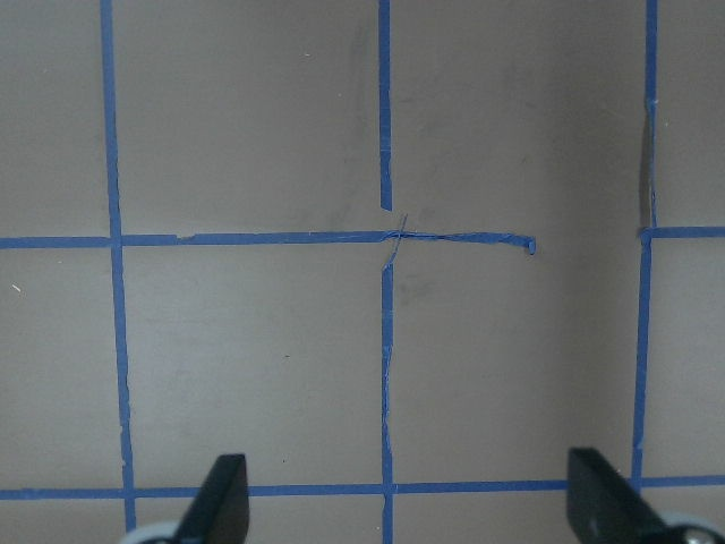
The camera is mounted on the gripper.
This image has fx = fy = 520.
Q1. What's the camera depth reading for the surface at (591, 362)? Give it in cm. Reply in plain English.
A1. Around 49.4 centimeters.

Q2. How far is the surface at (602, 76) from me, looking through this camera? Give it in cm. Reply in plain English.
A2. 46.8 centimeters or so.

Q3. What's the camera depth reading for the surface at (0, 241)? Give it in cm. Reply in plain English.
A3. Approximately 47.4 centimeters.

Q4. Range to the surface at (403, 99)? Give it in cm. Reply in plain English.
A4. It's roughly 46.8 centimeters from the lens.

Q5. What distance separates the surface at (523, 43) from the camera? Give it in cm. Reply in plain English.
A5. The surface at (523, 43) sits about 46.4 centimeters away.

